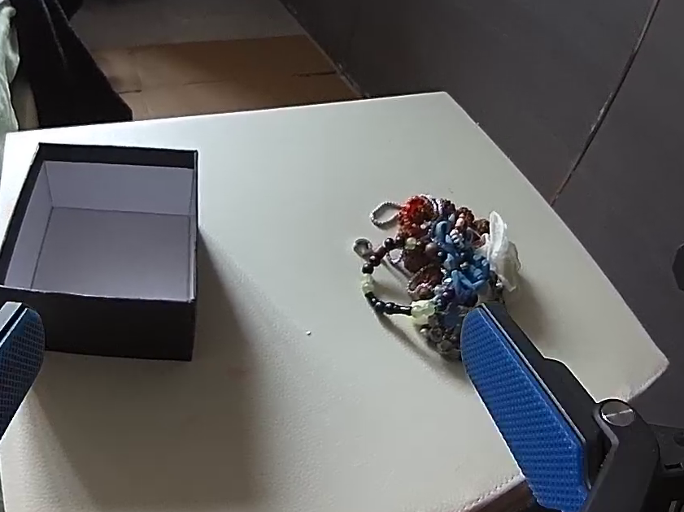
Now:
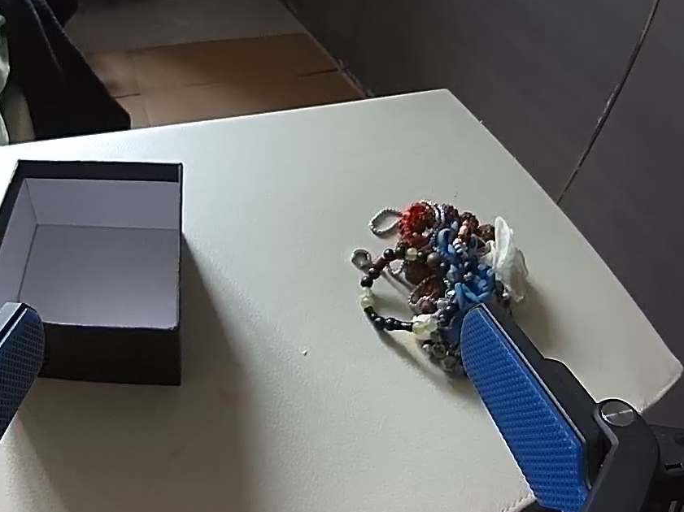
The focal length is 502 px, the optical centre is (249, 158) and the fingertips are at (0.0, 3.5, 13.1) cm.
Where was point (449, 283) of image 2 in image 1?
[446, 271]
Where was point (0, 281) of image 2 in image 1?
[19, 258]
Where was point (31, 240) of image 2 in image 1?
[46, 221]
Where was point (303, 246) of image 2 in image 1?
[308, 236]
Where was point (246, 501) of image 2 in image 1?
[251, 472]
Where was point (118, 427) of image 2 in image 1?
[130, 400]
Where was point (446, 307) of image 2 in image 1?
[443, 293]
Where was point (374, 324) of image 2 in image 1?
[374, 308]
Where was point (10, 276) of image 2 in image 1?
[26, 256]
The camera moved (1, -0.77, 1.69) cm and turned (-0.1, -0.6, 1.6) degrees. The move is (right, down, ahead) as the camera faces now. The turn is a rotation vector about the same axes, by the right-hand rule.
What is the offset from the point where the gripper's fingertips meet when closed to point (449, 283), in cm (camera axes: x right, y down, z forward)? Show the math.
Match in image 1: (446, 271)
Lens distortion: too large to triangulate
Depth by eye ≈ 28.1 cm
Right of the camera ≈ 12.1 cm
Down from the camera ≈ 7.6 cm
From the fingertips = (right, down, depth) − fingertips = (12.1, 7.6, 28.1) − (0.0, 3.5, 13.1) = (12.1, 4.1, 15.0) cm
If I closed now, would that point be between the fingertips? no
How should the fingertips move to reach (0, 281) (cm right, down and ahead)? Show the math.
Match in image 1: (19, 258)
Lens distortion: too large to triangulate
Depth by eye ≈ 24.1 cm
Right of the camera ≈ -13.4 cm
Down from the camera ≈ 6.6 cm
From the fingertips = (right, down, depth) − fingertips = (-13.4, 6.6, 24.1) − (0.0, 3.5, 13.1) = (-13.4, 3.1, 11.0) cm
If I closed now, would that point be between the fingertips? no
